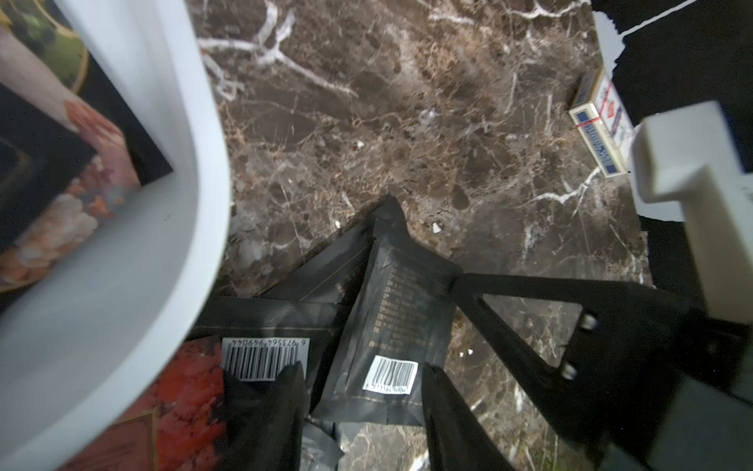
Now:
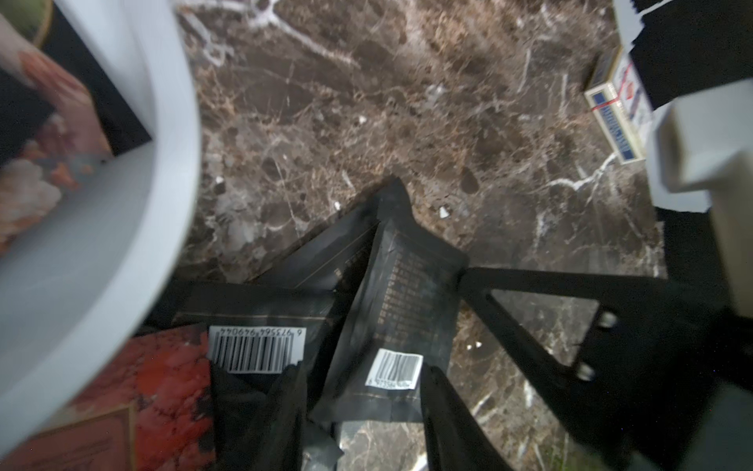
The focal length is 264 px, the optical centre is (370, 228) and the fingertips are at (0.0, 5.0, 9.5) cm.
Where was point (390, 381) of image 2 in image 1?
[386, 386]
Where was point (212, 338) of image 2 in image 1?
[224, 349]
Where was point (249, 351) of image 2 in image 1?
[258, 360]
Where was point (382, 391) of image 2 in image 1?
[378, 395]
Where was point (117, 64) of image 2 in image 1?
[144, 105]
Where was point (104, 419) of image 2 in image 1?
[129, 424]
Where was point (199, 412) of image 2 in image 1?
[213, 417]
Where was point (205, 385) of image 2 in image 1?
[219, 392]
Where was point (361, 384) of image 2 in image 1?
[359, 388]
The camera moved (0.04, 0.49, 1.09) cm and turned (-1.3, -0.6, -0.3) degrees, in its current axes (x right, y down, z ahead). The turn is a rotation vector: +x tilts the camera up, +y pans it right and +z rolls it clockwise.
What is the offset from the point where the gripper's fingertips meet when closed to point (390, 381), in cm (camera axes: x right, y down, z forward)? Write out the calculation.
Match in image 1: (386, 386)
Lens distortion: small
Without the rotation = (386, 386) rotated by (1.3, 0.6, 0.3) degrees = (388, 378)
Shift in y = 378 - 381 = -3 px, too small to triangulate
Depth ~ 12.4 cm
Right of the camera ~ 1.0 cm
Down from the camera ~ 6.7 cm
Offset = (right, down, depth) - fingertips = (1.0, 6.7, 12.4) - (0.0, 5.0, 9.5) = (1.0, 1.7, 2.9) cm
Is that point where the fingertips would close? no
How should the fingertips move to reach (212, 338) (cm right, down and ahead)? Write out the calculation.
Match in image 1: (224, 349)
Lens distortion: small, but non-square pixels can throw off triangulation
Depth ~ 9.5 cm
Right of the camera ~ -5.7 cm
Down from the camera ~ 3.7 cm
Offset = (right, down, depth) - fingertips = (-5.7, 3.7, 9.5) - (0.0, 5.0, 9.5) = (-5.7, -1.3, 0.0) cm
Is that point where the fingertips would close? no
